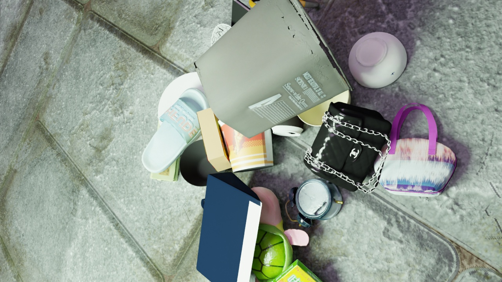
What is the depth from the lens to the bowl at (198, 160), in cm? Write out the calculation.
Opposite edges: (187, 146), (205, 186)
Actual span parallel to the image plane ≈ 10.9 cm
Span in the image = √((205 - 187)² + (186 - 146)²) = 44 px
Focal length ≈ 360 px
Depth = focal length × actual span / span in the image = 360 × 10.9 / 44 = 89.2 cm
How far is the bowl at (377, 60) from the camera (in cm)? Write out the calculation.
Opposite edges: (348, 60), (407, 60)
Actual span parallel to the image plane ≈ 11.9 cm
Span in the image = 407 - 348 = 59 px
Depth = focal length × actual span / span in the image = 360 × 11.9 / 59 = 72.6 cm
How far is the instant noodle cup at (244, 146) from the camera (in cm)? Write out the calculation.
Opposite edges: (224, 141), (272, 141)
Actual span parallel to the image plane ≈ 11.0 cm
Span in the image = 272 - 224 = 48 px
Depth = focal length × actual span / span in the image = 360 × 11.0 / 48 = 82.5 cm
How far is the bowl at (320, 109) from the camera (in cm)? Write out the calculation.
Opposite edges: (300, 120), (350, 95)
Actual span parallel to the image plane ≈ 11.7 cm
Span in the image = √((350 - 300)² + (120 - 95)²) = 56 px
Depth = focal length × actual span / span in the image = 360 × 11.7 / 56 = 75.2 cm
